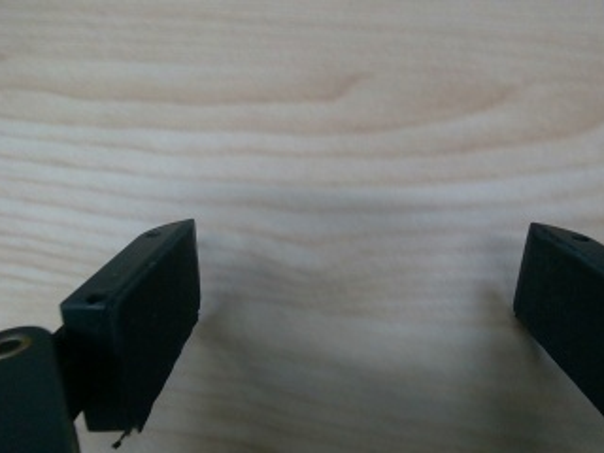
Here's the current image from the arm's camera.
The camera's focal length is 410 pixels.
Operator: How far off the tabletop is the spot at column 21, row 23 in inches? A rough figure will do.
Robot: It's 0 in up.
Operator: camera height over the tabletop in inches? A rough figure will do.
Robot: It's 4 in up.
